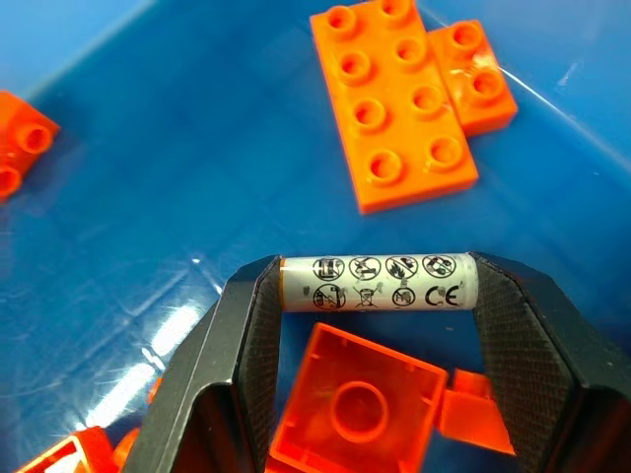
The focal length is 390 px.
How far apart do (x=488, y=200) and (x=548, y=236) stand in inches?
0.73

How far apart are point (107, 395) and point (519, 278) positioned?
114 millimetres

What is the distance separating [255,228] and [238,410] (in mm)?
65

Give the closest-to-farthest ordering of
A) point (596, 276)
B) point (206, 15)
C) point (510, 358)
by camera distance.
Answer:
point (510, 358), point (596, 276), point (206, 15)

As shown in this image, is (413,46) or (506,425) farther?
(413,46)

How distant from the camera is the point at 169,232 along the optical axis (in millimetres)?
124

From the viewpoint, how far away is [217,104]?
0.439 feet

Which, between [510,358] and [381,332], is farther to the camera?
[381,332]

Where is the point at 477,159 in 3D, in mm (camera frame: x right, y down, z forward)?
(49, -22, 113)

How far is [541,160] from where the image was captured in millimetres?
111

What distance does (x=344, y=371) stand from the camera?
0.094 m

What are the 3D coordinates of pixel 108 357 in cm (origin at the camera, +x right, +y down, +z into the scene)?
(-6.1, 3.7, 11.7)

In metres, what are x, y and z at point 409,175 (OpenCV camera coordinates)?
(0.027, -0.016, 0.105)

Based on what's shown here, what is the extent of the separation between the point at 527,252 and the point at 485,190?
21 millimetres

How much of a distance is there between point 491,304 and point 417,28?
8.2 centimetres

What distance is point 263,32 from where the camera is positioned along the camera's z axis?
13.7 cm

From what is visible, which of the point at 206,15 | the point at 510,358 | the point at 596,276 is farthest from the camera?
the point at 206,15

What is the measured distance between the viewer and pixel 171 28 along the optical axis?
145mm

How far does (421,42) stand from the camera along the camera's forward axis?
11.0 centimetres

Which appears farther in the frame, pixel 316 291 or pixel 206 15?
pixel 206 15

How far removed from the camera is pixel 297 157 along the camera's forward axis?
0.401 feet

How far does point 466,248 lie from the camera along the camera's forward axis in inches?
4.25

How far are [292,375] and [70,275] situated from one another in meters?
0.079
